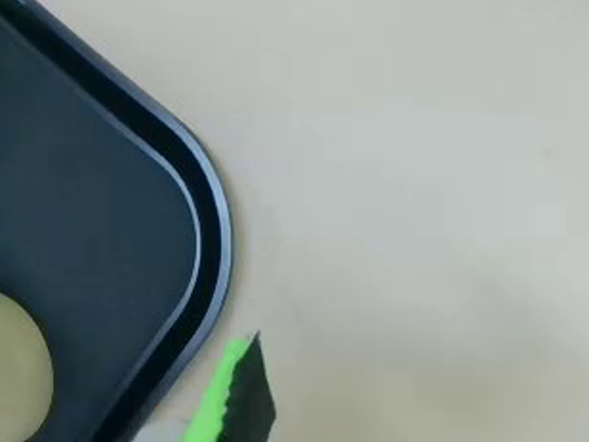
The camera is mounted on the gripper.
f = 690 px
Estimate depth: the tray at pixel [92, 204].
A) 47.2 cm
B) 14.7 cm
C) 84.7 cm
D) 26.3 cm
D
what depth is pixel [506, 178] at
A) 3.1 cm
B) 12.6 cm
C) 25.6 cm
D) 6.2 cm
C
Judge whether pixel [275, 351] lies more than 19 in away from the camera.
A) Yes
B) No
B
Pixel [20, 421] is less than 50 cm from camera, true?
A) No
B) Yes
B
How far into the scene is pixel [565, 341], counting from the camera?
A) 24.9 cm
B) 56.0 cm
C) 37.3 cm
A
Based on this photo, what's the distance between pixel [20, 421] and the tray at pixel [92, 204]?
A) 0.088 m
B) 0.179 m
A
